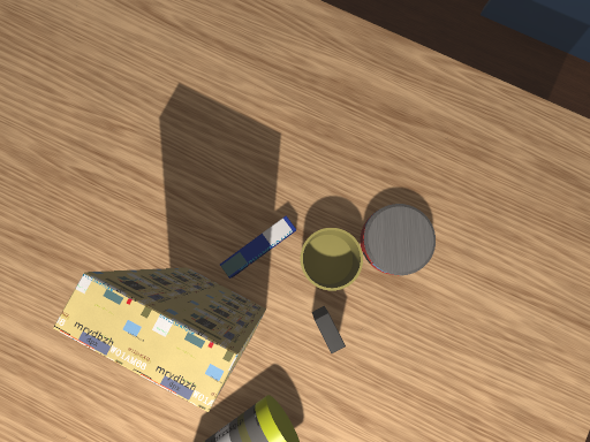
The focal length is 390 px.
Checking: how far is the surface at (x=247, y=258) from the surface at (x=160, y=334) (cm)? 22.1
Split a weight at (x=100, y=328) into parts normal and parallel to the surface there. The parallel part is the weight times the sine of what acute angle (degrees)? 0
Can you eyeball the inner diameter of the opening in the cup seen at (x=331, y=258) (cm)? 6.4
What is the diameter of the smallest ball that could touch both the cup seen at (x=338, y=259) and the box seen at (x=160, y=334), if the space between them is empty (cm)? 6.3
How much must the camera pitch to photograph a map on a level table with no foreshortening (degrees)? 6
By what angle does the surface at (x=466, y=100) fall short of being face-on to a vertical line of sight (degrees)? 0
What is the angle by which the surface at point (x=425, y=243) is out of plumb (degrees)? 90
